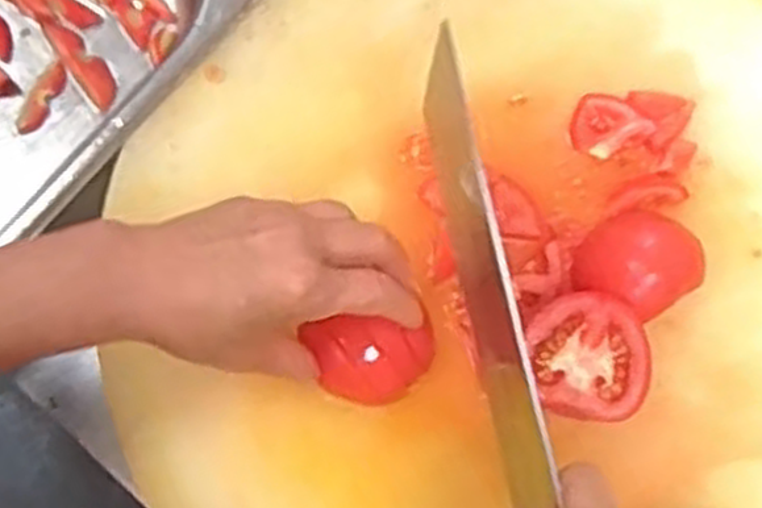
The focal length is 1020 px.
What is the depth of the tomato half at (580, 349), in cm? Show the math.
Edge pixels: (588, 291), (588, 421)
Physical size ≈ 6.5 cm
Size in the image = 421 - 291 = 130 px
Depth = focal length × physical size / size in the image = 1020 × 6.5 / 130 = 51.0 cm
